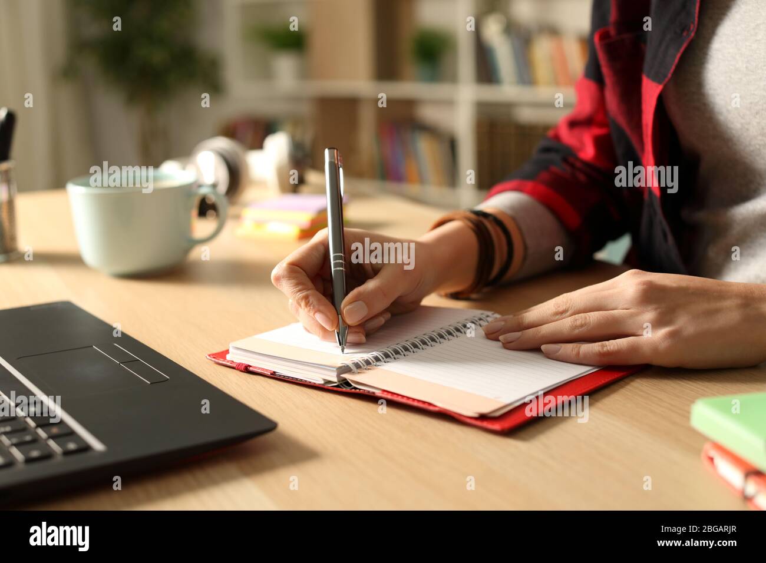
Q1. What is the length of the lined paper located at (431, 361) at its widest or tallest, whichever is longer?
A. 8.7 inches
B. 4.2 inches
A1. A

Q2. What is the length of the mint green mug at its widest or tallest, whichever is longer?
A. 11.2 inches
B. 3.2 inches
C. 7.4 inches
D. 4.9 inches
A2. D

Q3. What is the length of the red notebook cover located at (485, 423) at its widest or tallest, whichever is longer?
A. 21.9 inches
B. 14.8 inches
C. 9.9 inches
A3. C

Q4. What is the length of the black pen located at (336, 237) at its widest or tallest, whichever is longer?
A. 5.2 inches
B. 9.7 inches
C. 2.8 inches
A4. A

Q5. What is the length of the white notebook page located at (377, 338) at its widest or tallest, whichever is longer?
A. 6.6 inches
B. 1.8 inches
C. 3.4 inches
D. 12.6 inches
A5. A

Q6. What is the length of the red notebook located at (428, 367) at its widest or tallest, whichever is longer?
A. 22.3 inches
B. 4.6 inches
C. 10.1 inches
A6. C

Q7. Compute the depth of the lined paper located at (431, 361) in camera coordinates.
A. 6.5 inches
B. 28.0 inches
C. 13.5 inches
D. 58.3 inches
A7. B

